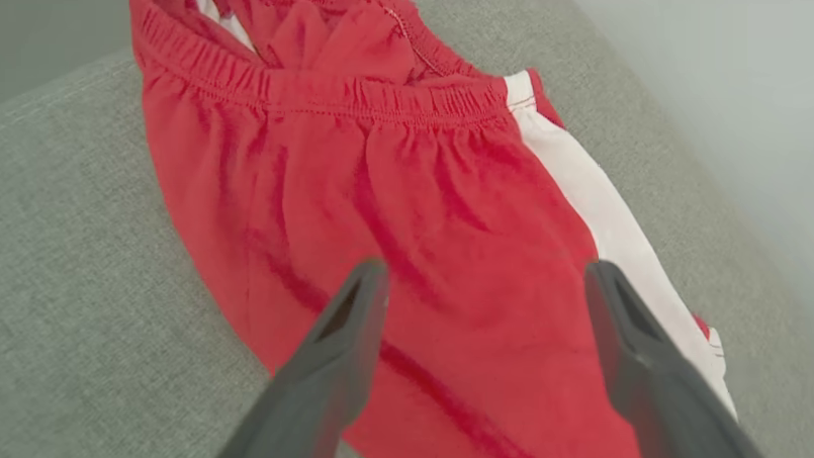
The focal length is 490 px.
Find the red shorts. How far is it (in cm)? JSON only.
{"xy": [387, 209], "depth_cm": 17.8}
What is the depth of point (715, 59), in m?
0.400
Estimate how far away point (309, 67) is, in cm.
17.8
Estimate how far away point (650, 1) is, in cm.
40.3
